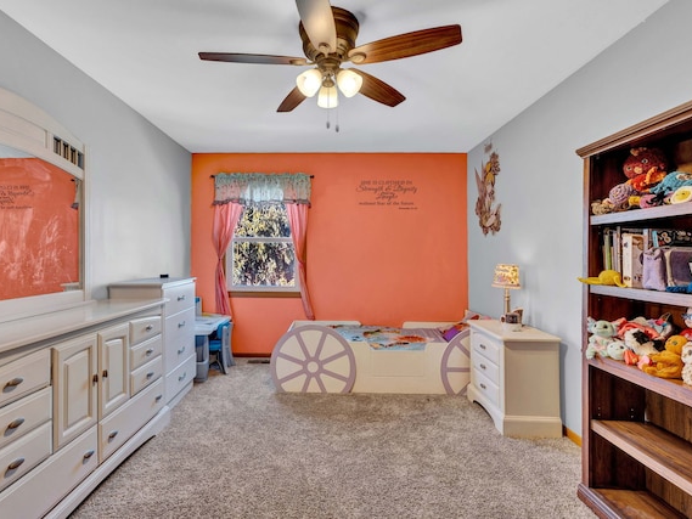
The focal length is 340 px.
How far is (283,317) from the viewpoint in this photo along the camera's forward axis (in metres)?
4.09

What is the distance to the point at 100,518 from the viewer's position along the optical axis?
1.59 meters

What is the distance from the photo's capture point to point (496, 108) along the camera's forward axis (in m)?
2.88

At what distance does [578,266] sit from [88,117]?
3.50m

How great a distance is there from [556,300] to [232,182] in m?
3.44

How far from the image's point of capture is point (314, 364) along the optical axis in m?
3.06

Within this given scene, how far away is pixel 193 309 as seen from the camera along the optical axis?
10.3 feet

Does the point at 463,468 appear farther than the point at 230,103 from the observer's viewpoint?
No

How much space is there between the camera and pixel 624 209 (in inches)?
65.5

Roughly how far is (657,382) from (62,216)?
10.6ft

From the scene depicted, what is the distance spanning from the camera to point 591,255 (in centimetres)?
179

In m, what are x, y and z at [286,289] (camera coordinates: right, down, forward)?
(-0.73, 0.37, 4.10)

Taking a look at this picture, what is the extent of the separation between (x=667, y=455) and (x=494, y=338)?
3.69 ft

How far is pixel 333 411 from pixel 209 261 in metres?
2.39

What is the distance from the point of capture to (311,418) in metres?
2.60

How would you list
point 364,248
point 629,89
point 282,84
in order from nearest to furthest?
point 629,89 → point 282,84 → point 364,248

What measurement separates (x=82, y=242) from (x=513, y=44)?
3006 mm

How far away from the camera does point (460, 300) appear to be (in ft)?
13.6

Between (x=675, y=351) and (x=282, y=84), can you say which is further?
(x=282, y=84)

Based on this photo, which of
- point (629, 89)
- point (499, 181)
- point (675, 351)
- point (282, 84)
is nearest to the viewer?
point (675, 351)

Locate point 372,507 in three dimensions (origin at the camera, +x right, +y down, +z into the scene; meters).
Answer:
(0.13, 1.23, 1.70)

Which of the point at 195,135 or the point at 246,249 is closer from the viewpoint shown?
the point at 195,135

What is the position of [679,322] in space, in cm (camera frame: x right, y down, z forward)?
(152, 29, 160)
